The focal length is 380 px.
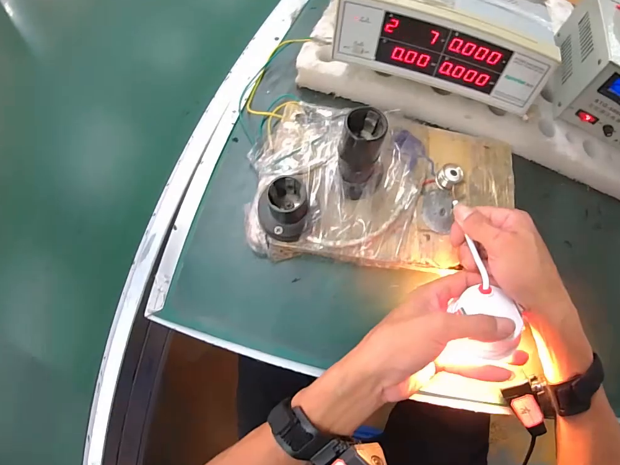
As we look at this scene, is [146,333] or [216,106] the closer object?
[146,333]

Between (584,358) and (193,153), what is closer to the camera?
(584,358)

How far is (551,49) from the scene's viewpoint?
0.879ft

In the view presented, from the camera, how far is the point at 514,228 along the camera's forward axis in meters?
0.296

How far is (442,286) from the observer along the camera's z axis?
0.308m

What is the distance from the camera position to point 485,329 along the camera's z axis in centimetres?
25.8

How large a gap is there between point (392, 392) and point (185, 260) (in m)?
0.241

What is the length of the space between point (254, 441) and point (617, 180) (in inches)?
19.84

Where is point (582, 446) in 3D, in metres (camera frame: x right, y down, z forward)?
(0.241, 0.204, 0.242)

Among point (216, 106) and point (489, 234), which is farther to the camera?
point (216, 106)

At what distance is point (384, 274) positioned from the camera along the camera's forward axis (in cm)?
37.3

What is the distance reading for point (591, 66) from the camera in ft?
0.996

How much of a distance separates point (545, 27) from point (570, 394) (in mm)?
354

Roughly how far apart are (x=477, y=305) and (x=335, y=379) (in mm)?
134

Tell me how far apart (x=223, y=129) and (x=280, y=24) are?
0.191 meters

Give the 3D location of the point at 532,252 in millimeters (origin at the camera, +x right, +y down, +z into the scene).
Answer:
(180, 17, 271)

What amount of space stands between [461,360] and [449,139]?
246mm

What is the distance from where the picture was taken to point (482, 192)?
37.8 centimetres

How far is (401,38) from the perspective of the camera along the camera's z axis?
1.032 ft

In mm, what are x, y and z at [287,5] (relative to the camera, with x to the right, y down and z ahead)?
(-50, -346, 513)

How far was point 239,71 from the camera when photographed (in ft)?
1.547
